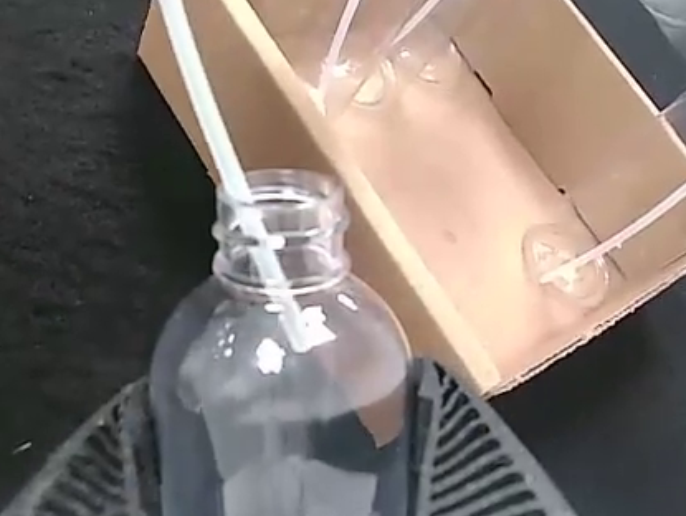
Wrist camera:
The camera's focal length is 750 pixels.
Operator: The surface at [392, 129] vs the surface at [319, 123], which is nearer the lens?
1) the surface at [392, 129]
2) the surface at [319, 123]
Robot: 2
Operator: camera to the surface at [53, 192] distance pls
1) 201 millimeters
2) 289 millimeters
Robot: 1
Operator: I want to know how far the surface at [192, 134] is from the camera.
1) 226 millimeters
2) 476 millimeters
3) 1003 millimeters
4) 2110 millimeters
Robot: 1
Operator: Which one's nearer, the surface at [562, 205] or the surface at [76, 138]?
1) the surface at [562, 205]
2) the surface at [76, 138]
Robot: 2
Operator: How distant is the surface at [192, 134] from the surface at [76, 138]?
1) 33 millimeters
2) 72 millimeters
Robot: 1
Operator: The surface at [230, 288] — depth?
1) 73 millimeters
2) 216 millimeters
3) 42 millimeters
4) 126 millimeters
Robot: 4
